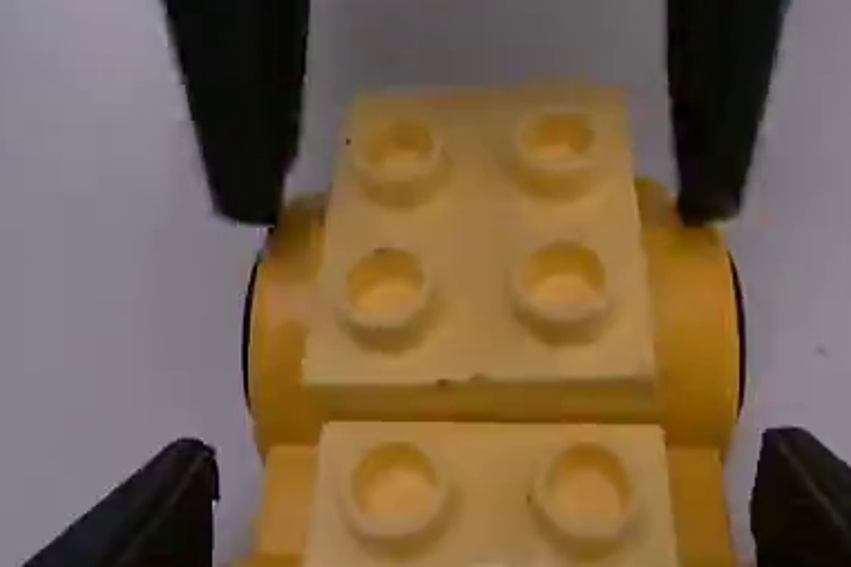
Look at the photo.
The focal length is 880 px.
The lateral shift required before the jaws line up with the small yellow plastic block at pixel column 485, row 556 is 0.1cm to the left.
